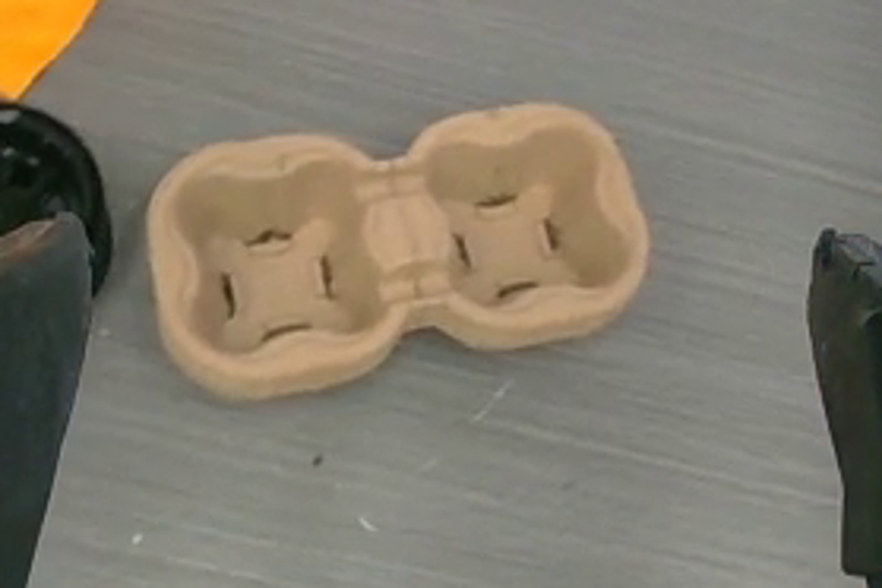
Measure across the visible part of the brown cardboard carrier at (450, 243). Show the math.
Physical span ≈ 21.0 cm
Edge pixels: (156, 282), (642, 218)
Apparent span = √((642 − 156)² + (282 − 218)²) = 490 px
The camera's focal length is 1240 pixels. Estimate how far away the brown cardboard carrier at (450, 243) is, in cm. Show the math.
Depth = focal length × physical span ÷ apparent span = 1240 × 21.0 ÷ 490 = 53.1 cm
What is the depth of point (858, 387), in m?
0.130
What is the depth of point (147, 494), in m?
0.520
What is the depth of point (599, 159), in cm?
56.7
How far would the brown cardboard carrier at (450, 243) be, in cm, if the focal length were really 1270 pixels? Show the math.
Depth = focal length × physical span ÷ apparent span = 1270 × 21.0 ÷ 490 = 54.4 cm
